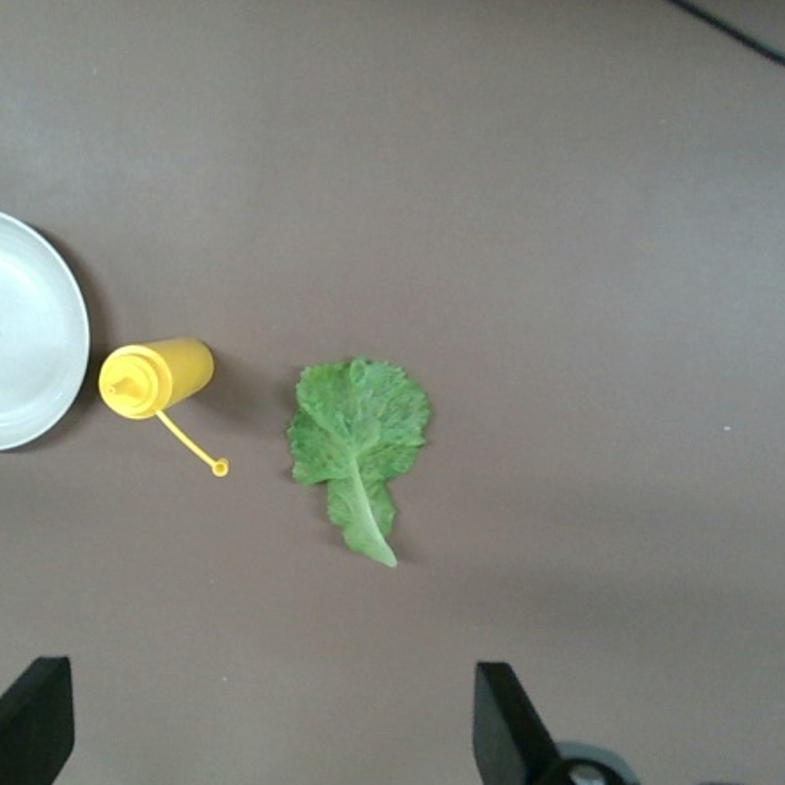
what's the in-plane offset to the lettuce leaf at (362,417) from the tool tip's line
4.5 centimetres to the right; 2.2 centimetres up.
what's the in-plane offset to the yellow squeeze bottle at (149,376) from the tool tip's line
9.9 centimetres to the left; 6.1 centimetres up.
Along the approach axis, how far is the yellow squeeze bottle at (149,376) ahead of the jaws?
About 28.5 centimetres.
how far do the fingers have to go forward to get to the lettuce leaf at (362,417)
About 40.5 centimetres.
